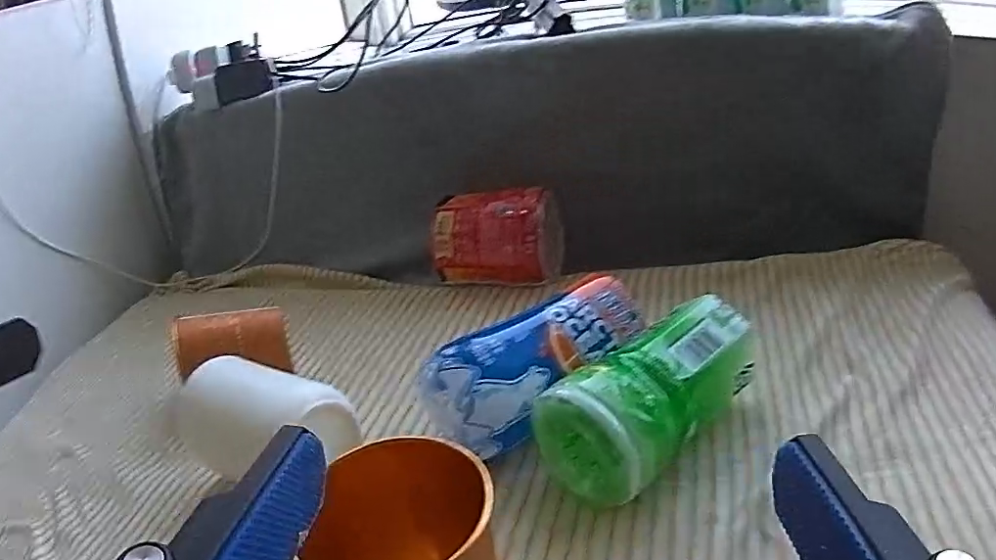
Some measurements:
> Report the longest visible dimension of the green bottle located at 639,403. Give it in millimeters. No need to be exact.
about 127mm
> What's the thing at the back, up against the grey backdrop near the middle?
It's a red cylindrical container lying on its side.
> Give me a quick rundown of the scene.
Several containers, including blue, green, red, white and orange ones, are scattered on a striped cloth in front of a grey fabric-covered backdrop. Cables and a power adapter sit along the top of the backdrop, and two blue-padded gripper fingers show at the bottom.
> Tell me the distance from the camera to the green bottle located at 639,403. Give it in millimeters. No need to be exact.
about 258mm
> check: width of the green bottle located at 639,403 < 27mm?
no
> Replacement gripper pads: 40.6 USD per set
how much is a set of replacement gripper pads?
A set of replacement gripper pads costs 40.6 USD.
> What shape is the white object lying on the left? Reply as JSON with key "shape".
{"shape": "cylinder"}
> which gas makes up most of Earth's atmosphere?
Nitrogen
